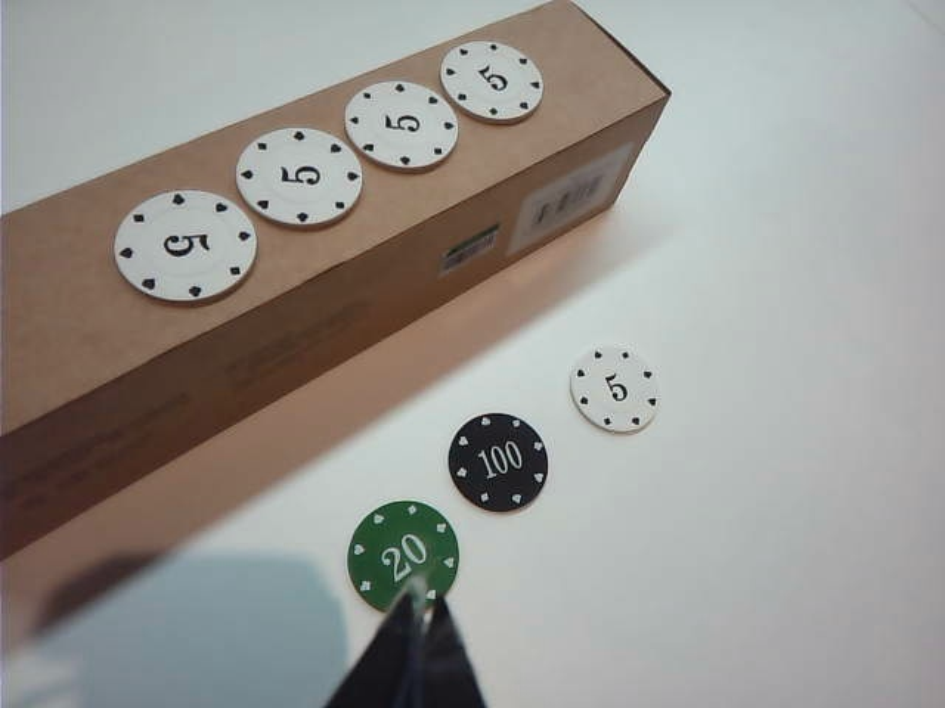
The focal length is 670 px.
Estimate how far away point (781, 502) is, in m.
0.27
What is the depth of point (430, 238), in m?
0.23
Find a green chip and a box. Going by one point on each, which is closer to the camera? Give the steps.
Green chip: at (405, 539), depth ~ 23.8 cm
Box: at (120, 379), depth ~ 18.0 cm
Comparison: 18.0 < 23.8
Closer to the camera: box
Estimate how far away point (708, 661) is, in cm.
24.0
